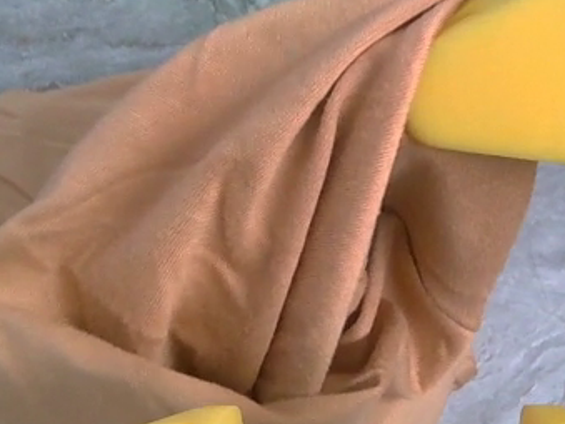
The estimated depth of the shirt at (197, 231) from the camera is eleven centimetres.
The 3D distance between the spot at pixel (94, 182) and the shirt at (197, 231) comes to two centimetres.
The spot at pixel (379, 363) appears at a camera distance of twelve centimetres.
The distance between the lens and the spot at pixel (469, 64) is ten centimetres.
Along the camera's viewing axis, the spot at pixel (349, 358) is twelve centimetres out.
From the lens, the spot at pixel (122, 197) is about twelve centimetres away.
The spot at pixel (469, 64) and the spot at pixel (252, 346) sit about six centimetres from each other.
